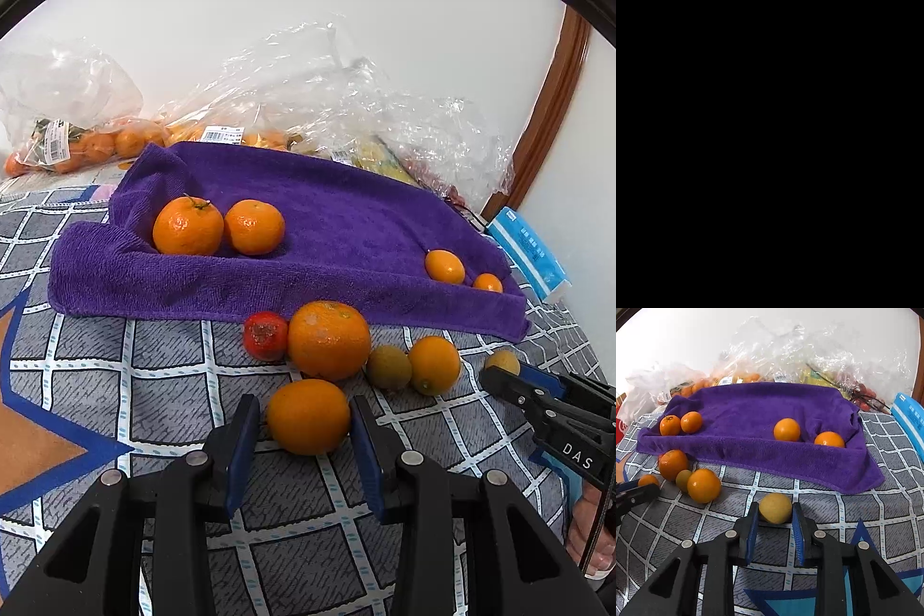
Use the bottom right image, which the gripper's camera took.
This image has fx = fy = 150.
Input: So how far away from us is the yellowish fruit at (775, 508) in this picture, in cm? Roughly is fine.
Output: around 11 centimeters
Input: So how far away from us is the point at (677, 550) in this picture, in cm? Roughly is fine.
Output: around 6 centimeters
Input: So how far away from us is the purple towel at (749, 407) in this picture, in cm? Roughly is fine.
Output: around 27 centimeters
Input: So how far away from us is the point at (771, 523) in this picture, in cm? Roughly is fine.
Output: around 12 centimeters
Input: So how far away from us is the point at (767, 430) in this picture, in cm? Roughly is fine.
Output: around 21 centimeters
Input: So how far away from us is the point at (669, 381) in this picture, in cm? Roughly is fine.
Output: around 29 centimeters
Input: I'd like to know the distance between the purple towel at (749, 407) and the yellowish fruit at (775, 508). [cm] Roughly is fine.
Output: around 22 centimeters
